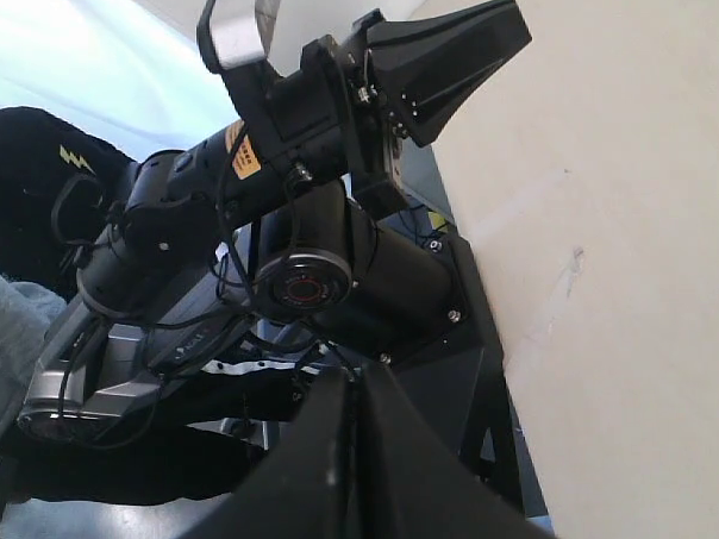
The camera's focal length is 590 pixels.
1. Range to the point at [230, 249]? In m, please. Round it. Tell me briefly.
That's 0.34 m.
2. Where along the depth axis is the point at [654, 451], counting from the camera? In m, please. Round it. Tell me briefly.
It's roughly 0.33 m from the lens.
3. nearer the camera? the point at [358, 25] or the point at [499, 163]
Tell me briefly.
That's the point at [358, 25].
